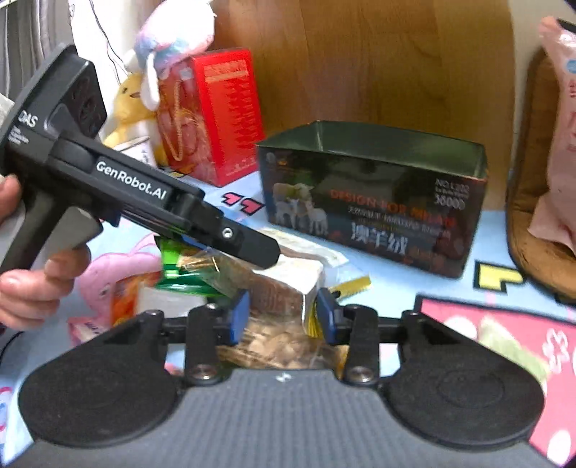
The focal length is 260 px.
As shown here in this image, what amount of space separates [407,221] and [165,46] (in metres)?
0.399

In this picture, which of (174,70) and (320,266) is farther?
(174,70)

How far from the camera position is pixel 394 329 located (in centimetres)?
8.2

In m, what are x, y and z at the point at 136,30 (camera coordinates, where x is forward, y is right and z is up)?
(0.492, -0.393, 0.540)

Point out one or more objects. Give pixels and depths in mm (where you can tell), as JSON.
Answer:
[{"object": "clear-wrapped brown snack", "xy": [284, 288]}, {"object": "green packet", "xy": [176, 266], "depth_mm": 157}]

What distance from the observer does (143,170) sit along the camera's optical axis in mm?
104

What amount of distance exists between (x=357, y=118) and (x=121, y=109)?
1.458 feet

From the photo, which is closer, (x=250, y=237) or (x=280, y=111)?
(x=250, y=237)

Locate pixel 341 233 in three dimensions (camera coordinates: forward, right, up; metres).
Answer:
(0.230, 0.052, -0.003)

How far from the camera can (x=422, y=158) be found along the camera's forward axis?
0.867 ft

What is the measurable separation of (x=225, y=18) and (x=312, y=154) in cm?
36.6

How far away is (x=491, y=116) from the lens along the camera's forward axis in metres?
0.221

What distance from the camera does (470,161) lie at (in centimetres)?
22.5

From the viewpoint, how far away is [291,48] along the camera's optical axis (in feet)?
1.072

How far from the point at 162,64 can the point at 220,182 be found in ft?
0.710

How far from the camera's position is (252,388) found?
53 mm

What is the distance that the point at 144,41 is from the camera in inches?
11.73

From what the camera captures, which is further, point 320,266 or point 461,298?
point 461,298
